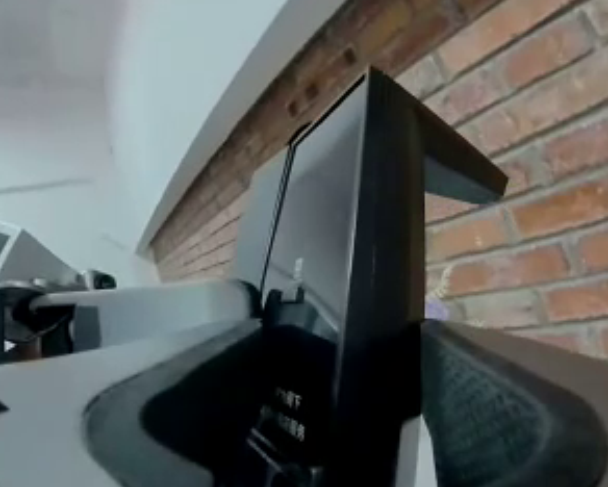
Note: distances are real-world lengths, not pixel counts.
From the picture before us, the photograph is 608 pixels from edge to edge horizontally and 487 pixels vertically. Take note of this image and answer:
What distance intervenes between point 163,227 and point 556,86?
2.114m

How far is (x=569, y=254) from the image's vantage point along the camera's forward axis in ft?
1.001

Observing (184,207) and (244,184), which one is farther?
(184,207)

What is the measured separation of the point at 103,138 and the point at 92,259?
111.3cm

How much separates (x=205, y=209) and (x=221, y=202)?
0.191 m

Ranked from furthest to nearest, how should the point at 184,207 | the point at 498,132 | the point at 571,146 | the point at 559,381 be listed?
the point at 184,207
the point at 498,132
the point at 571,146
the point at 559,381

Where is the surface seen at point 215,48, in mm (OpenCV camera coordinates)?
(-203, -409, 585)

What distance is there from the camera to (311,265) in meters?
0.105

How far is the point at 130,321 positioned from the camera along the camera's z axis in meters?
0.121

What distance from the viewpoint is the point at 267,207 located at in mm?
132

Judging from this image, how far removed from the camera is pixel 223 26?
1.760ft

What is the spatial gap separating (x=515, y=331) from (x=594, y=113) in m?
0.304

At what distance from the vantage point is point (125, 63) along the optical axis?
1530mm

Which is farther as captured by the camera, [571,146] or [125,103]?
[125,103]

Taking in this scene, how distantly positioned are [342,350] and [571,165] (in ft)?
1.187

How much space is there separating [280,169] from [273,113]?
645 millimetres

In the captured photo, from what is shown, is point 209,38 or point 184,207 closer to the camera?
point 209,38

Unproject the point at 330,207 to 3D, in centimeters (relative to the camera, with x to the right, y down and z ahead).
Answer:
(0.8, -1.2, 10.2)

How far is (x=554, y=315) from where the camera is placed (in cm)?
33.7

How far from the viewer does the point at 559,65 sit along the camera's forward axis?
9.68 inches

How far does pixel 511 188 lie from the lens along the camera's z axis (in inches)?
13.41

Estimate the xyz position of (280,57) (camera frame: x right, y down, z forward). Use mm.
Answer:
(-52, -347, 523)

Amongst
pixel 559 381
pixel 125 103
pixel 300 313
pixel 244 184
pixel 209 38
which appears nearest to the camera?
pixel 559 381
